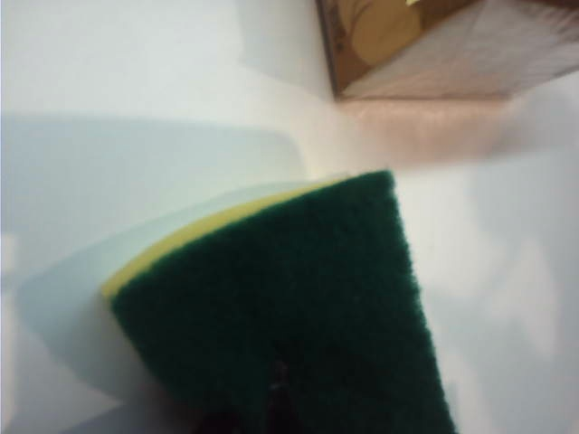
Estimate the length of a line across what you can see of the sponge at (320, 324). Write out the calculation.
Actual span: about 6.8 cm
Edges: (149, 367), (419, 300)
Span in the image = sqrt((419 - 149)^2 + (367 - 300)^2) = 278 px
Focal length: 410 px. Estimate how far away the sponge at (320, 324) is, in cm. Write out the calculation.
Distance from the camera = focal length * actual span / span in the image = 410 * 6.8 / 278 = 10.0 cm
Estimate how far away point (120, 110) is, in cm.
9.8
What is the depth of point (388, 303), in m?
0.104
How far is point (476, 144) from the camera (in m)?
0.163
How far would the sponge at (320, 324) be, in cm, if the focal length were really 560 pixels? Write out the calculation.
Distance from the camera = focal length * actual span / span in the image = 560 * 6.8 / 278 = 13.7 cm
